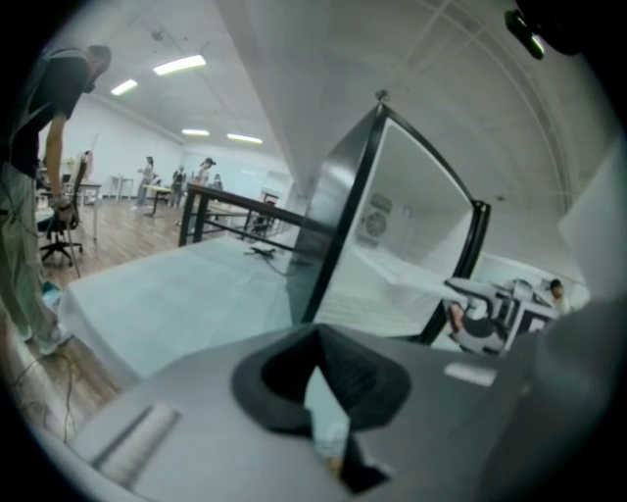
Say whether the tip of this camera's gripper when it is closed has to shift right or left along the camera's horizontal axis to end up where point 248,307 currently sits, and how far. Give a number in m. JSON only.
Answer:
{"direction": "left", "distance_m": 0.174}

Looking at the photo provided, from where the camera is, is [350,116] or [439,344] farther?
[350,116]

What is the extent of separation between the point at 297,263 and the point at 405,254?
1.319 feet

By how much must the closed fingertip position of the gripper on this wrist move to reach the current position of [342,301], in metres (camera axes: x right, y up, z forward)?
(0.074, -0.101, 0.319)

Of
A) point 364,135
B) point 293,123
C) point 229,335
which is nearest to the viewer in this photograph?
point 364,135

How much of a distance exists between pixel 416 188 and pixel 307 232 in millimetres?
343

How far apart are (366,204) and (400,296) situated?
0.348 metres

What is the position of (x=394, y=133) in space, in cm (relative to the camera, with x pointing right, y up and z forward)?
(14.4, 21.3, 20.9)

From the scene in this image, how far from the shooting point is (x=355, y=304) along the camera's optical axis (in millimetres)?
433

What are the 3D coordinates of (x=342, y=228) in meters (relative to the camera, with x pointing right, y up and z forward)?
(0.041, 0.032, 0.218)

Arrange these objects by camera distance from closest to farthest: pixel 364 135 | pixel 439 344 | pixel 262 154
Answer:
pixel 364 135 < pixel 439 344 < pixel 262 154

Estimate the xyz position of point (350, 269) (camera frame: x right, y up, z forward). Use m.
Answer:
(0.118, -0.063, 0.488)

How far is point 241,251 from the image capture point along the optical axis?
68.6cm

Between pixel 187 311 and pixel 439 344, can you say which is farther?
pixel 439 344

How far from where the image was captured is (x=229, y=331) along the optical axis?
243 mm

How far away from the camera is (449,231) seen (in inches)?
14.28

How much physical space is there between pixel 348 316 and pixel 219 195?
1048 mm

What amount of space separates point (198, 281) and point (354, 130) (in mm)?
538

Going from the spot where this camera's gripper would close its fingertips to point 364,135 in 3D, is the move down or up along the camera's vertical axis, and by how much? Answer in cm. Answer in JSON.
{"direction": "up", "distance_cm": 24.5}

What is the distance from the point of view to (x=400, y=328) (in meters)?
0.355

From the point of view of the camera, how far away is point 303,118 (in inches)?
67.37

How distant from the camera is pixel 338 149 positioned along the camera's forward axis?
1.110 feet

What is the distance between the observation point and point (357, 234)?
459mm

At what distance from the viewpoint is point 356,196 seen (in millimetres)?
209

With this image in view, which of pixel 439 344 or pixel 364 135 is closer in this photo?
pixel 364 135

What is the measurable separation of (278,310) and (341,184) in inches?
13.12

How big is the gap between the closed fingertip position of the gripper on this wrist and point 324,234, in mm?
170
